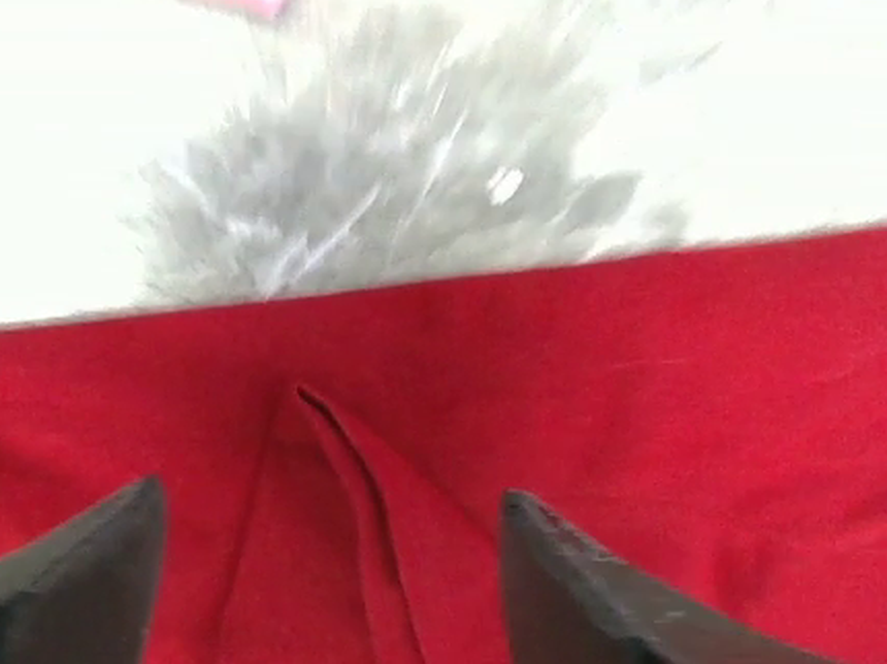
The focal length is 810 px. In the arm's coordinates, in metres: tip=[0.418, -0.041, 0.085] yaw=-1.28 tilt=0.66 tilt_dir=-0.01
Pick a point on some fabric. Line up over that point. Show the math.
Fabric: pixel (784, 423)
Spot straight below the gripper: (285, 413)
Offset right in the picture ≈ 0.151 m
Offset up in the picture ≈ -0.010 m
Picture right, in the arm's axes = (cos(yaw), sin(yaw)) = (cos(-1.28), sin(-1.28)) = (0.287, -0.958)
Picture up, in the arm's axes = (-sin(yaw), cos(yaw)) = (0.958, 0.287)
Move = offset right × picture right + offset up × picture up = 0.151 × (0.287, -0.958) + (-0.010) × (0.958, 0.287) = (0.034, -0.148) m
Goal = tip + move = (0.418, -0.041) + (0.034, -0.148) = (0.452, -0.189) m
Length of the move = √(0.034² + (-0.148)²) = 0.152 m
Lined up already (within 0.02 m)? 0.152 ≥ 0.02, so no
